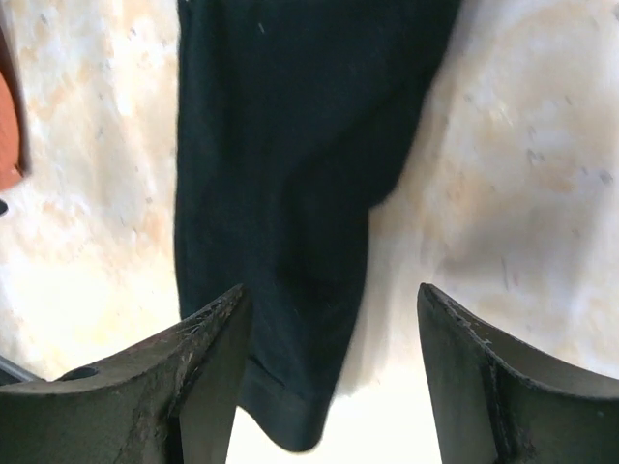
The z-distance from the camera to pixel x=259, y=275 is 6.8 inches.
Along the camera's viewing axis, pixel x=542, y=346 is 5.4 inches out.
As the crow flies, pixel x=160, y=42 to pixel x=83, y=138 is 3.7 inches.
In this photo, of pixel x=237, y=203 and pixel x=160, y=42, the one closer to the camera is pixel x=237, y=203.
Pixel x=367, y=170 sits 5.6 inches from the camera.
Weighing pixel x=286, y=159 against pixel x=83, y=138 for camera distance, the nearer is pixel x=286, y=159.
The distance separating pixel x=286, y=159 and pixel x=259, y=275 is roughly 2.0 inches.
